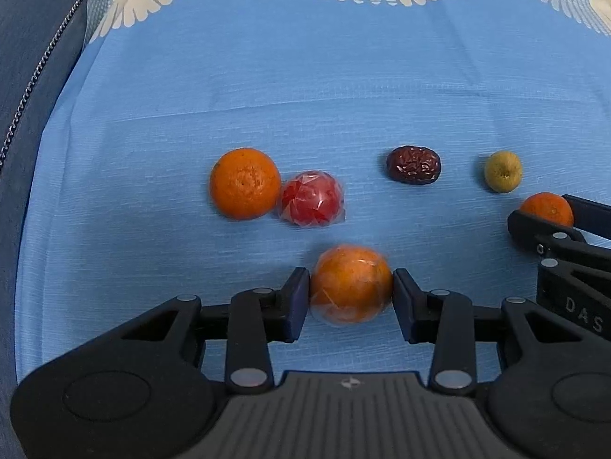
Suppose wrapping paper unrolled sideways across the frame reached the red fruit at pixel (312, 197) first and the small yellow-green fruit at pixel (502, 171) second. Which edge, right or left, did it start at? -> left
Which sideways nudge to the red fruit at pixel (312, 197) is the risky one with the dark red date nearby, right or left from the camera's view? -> right
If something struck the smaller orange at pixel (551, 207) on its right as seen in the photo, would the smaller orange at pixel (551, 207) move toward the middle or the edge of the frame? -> the middle
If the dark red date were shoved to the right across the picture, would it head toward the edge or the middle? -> the edge
